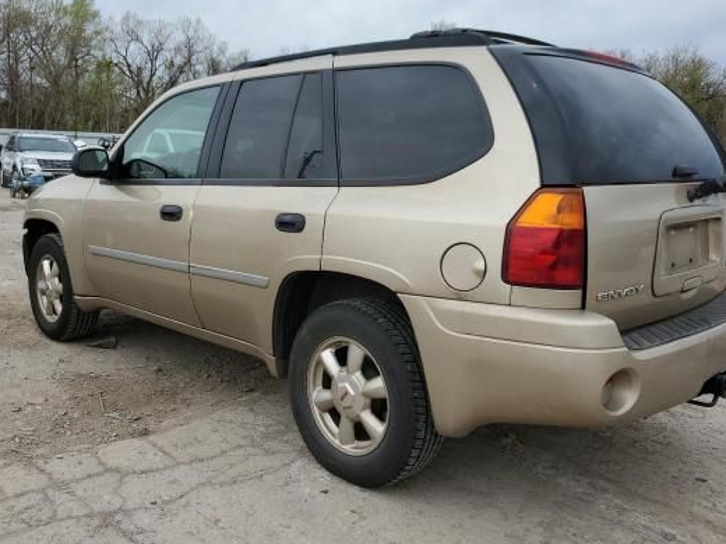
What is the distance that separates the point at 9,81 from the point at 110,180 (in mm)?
54189

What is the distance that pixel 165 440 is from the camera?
11.5 feet

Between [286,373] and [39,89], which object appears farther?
[39,89]

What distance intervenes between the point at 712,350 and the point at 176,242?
2.63 metres

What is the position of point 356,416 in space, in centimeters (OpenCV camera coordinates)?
(-3, 61, 299)

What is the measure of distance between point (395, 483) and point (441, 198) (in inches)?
48.0

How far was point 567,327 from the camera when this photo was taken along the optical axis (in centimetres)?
239

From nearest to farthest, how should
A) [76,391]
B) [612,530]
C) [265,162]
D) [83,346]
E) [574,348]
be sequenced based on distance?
[574,348] < [612,530] < [265,162] < [76,391] < [83,346]

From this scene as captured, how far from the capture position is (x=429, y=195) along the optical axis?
270 centimetres

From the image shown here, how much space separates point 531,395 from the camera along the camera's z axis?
2.49 meters

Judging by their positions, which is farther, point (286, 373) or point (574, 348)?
point (286, 373)

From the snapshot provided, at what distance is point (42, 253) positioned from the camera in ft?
16.7

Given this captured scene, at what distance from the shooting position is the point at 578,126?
257 centimetres

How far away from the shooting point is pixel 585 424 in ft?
8.15

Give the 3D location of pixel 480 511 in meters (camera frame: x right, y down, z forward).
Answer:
(0.49, 0.99, 2.94)

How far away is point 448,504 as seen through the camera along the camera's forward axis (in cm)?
298

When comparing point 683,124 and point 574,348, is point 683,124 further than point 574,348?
Yes

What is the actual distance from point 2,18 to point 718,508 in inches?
2233

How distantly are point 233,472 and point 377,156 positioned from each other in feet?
5.10

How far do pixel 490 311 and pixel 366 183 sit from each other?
823 mm

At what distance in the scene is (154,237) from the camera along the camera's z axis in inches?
155

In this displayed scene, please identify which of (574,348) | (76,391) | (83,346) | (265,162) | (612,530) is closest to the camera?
(574,348)

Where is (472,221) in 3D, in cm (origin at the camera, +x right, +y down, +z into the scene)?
(40, -18, 254)
